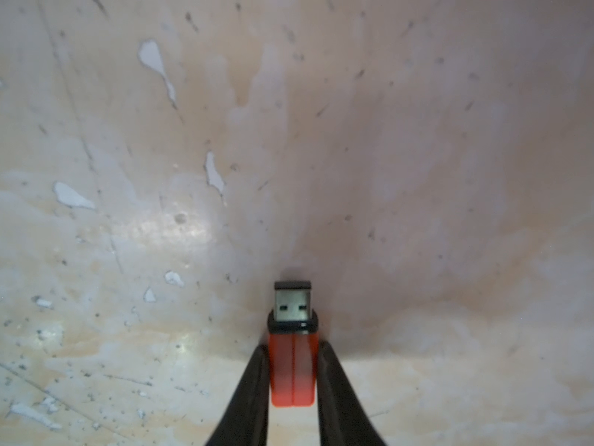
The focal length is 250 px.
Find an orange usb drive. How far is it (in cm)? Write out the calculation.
Location: (291, 316)
Opposite edges: (291, 281), (295, 405)
Apparent size = sqrt((295 - 291)^2 + (405 - 281)^2) = 124 px
Actual size ≈ 4.5 cm
Distance from the camera = focal length * actual size / apparent size = 250 * 4.5 / 124 = 9.1 cm
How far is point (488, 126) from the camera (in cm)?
6.9
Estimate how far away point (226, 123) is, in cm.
6.7
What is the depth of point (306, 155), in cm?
7.1
